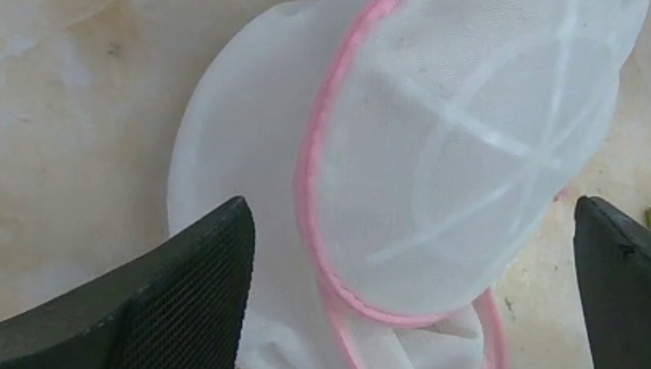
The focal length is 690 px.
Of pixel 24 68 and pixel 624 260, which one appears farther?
pixel 24 68

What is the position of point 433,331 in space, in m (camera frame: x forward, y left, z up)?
(0.265, -0.042, -0.056)

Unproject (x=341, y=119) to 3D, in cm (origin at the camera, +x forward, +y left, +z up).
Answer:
(18.9, -0.5, 1.8)

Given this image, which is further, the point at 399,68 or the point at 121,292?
the point at 399,68

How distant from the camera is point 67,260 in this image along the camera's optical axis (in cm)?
27.3

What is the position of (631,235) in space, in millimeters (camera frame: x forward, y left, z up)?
(112, -52, -9)

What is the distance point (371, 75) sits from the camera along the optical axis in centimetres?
18.2

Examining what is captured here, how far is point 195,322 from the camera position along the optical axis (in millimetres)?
112

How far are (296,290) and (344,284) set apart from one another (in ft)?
0.091

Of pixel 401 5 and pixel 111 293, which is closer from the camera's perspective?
pixel 111 293

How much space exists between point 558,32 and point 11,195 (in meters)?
0.207

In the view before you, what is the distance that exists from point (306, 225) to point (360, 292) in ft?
0.100

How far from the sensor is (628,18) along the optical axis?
0.660ft

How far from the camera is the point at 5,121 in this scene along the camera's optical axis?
27.9cm

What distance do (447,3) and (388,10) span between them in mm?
16

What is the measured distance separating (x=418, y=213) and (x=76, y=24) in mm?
177

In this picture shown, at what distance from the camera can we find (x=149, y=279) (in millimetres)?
101

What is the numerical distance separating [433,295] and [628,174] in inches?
7.58

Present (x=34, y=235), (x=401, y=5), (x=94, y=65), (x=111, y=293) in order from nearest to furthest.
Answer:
(x=111, y=293) < (x=401, y=5) < (x=34, y=235) < (x=94, y=65)

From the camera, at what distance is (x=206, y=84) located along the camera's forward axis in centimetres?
27.2

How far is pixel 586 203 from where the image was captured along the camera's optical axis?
0.138m

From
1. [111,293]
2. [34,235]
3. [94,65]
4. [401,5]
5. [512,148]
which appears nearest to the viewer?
[111,293]

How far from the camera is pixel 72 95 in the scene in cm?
28.8
